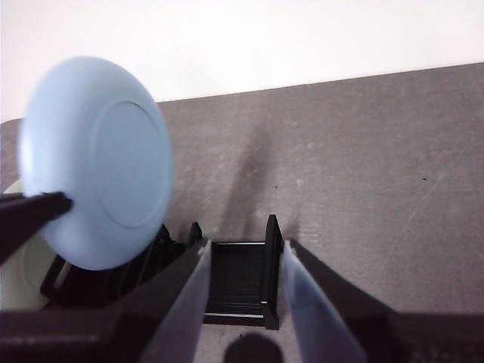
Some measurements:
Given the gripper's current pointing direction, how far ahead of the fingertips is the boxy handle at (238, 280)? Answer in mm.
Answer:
273 millimeters
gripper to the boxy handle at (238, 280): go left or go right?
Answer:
left
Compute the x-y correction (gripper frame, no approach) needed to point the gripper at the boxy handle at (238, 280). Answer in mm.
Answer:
left by 12 millimeters, then down by 226 millimeters
